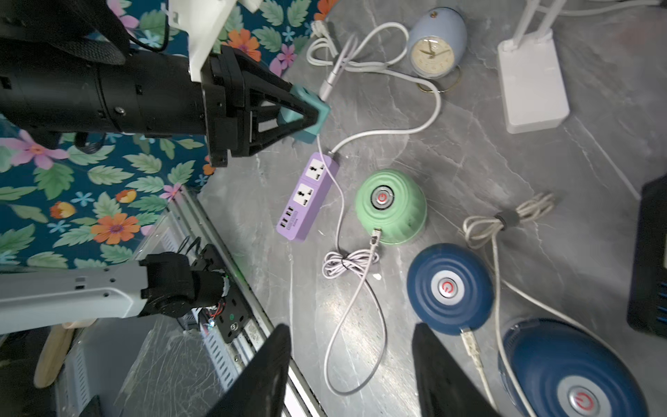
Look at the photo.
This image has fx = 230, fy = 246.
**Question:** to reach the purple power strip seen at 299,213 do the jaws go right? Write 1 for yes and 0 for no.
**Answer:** 0

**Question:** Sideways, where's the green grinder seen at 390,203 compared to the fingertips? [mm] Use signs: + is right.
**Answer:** +52

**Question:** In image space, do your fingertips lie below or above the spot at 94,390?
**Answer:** above

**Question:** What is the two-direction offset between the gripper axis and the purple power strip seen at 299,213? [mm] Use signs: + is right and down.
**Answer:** [-83, +118]

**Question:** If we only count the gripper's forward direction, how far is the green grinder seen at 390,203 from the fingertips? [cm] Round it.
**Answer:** 18

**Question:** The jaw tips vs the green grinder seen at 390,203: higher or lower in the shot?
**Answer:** lower

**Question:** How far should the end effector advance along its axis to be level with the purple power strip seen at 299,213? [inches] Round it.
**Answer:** 12

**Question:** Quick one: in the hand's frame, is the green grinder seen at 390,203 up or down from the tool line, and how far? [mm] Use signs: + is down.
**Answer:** +35

